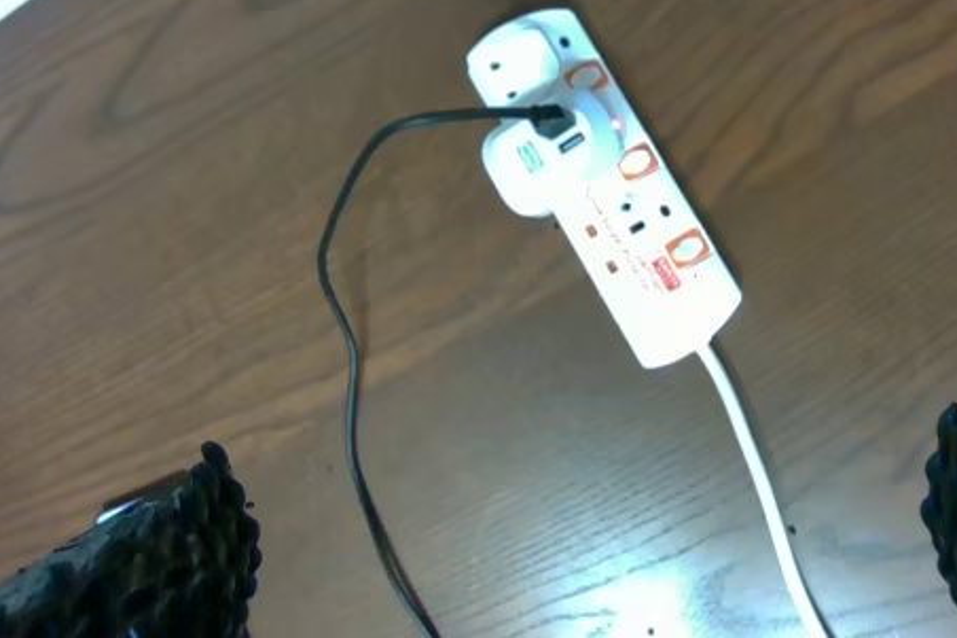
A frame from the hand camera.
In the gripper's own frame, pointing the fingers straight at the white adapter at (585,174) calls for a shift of 1 centimeter right and 4 centimeters down.
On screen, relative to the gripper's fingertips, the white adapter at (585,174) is higher.
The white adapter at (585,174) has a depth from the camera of 35 centimeters.
